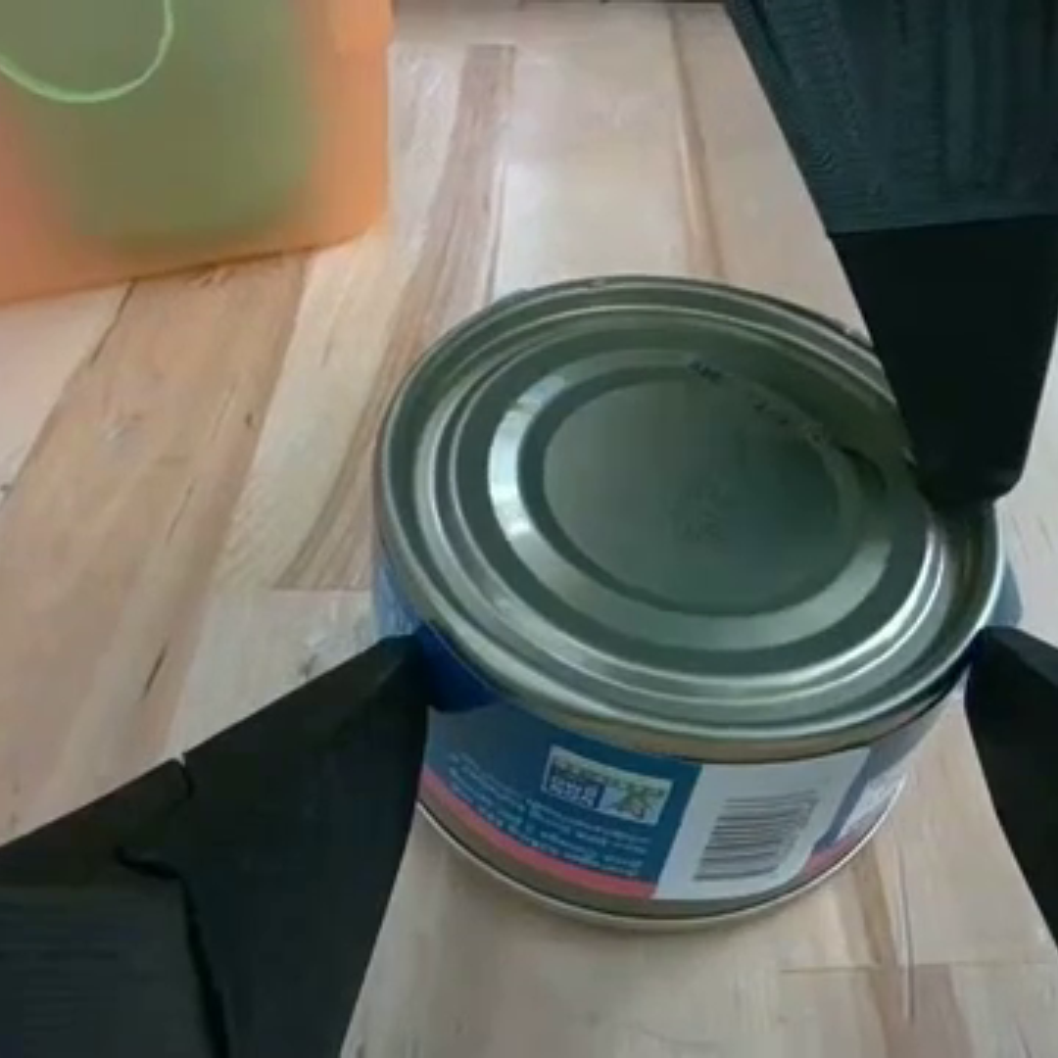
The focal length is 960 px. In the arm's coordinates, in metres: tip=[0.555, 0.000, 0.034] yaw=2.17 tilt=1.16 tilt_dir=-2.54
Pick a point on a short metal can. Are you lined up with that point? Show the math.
Short metal can: at (665, 504)
Spot straight below the gripper: (723, 684)
Offset right in the image ≈ -0.006 m
Offset up in the image ≈ 0.019 m
Image right, in the arm's axes = (cos(yaw), sin(yaw)) = (cos(2.17), sin(2.17)) = (-0.564, 0.826)
Image up, in the arm's axes = (-sin(yaw), cos(yaw)) = (-0.826, -0.564)
Move = offset right × image right + offset up × image up = -0.006 × (-0.564, 0.826) + 0.019 × (-0.826, -0.564) = (-0.012, -0.016) m
New position = tip + move = (0.555, 0.000) + (-0.012, -0.016) = (0.543, -0.016) m
Length of the move = √((-0.012)² + (-0.016)²) = 0.02000 m
Lined up (within 0.02 m)? 0.02000 ≥ 0.02, so no
